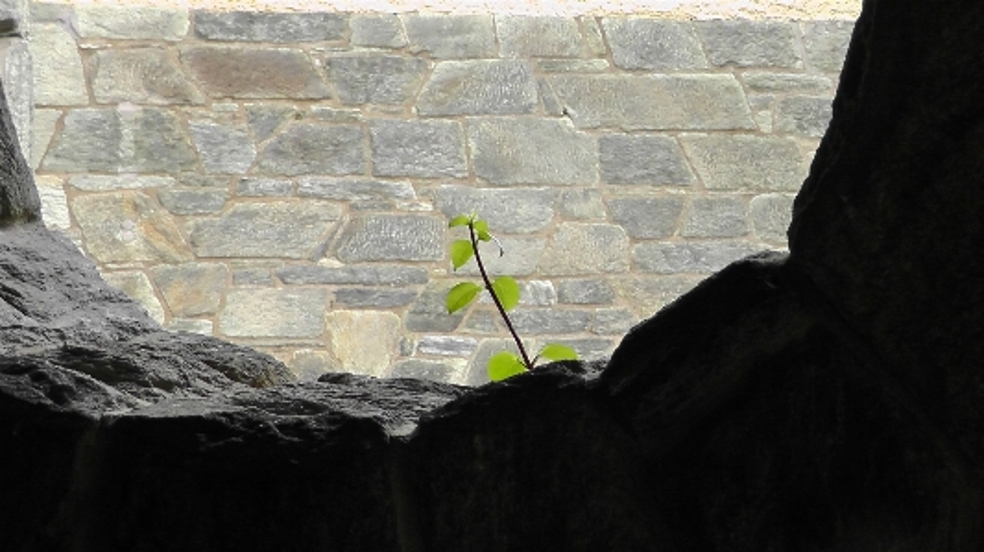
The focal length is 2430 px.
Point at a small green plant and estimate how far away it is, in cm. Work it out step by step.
Position in the image: (499, 298)
Opposite edges: (453, 218), (528, 370)
Size in the image = sqrt((528 - 453)^2 + (370 - 218)^2) = 169 px
Actual size: about 17.1 cm
Distance = focal length * actual size / size in the image = 2430 * 17.1 / 169 = 245.9 cm
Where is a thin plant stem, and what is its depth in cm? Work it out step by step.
Position in the image: (495, 298)
Opposite edges: (469, 222), (528, 368)
Size in the image = sqrt((528 - 469)^2 + (368 - 222)^2) = 157 px
Actual size: about 15.4 cm
Distance = focal length * actual size / size in the image = 2430 * 15.4 / 157 = 238.4 cm
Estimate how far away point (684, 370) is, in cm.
183.7
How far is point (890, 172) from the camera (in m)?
1.750
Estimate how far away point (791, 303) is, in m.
1.812
